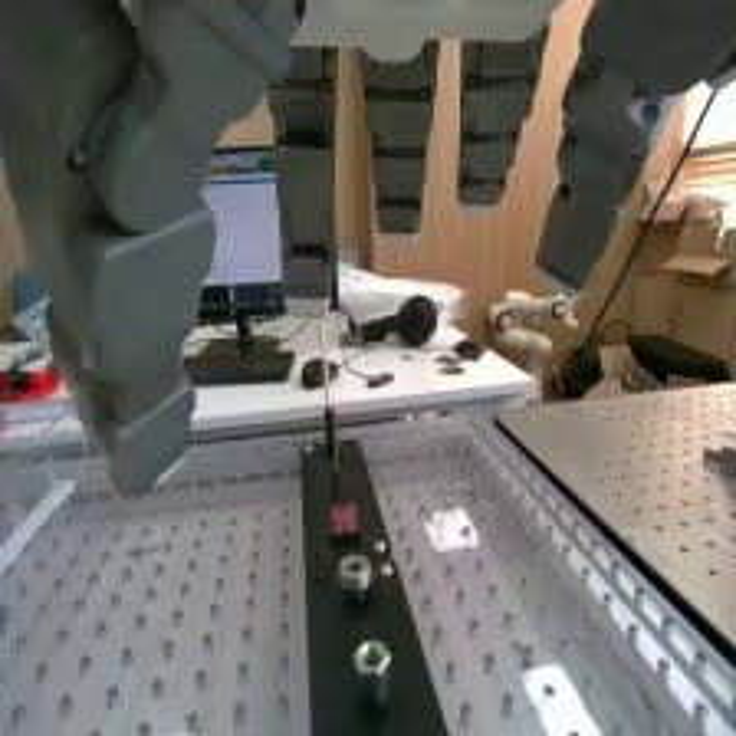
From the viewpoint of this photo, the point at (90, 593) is 33 cm away.
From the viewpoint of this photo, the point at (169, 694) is 26 cm away.
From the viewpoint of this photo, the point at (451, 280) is 282 cm away.
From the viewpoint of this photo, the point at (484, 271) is 288 cm away.
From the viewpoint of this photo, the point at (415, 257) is 274 cm away.
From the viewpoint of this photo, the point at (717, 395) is 64 cm away.
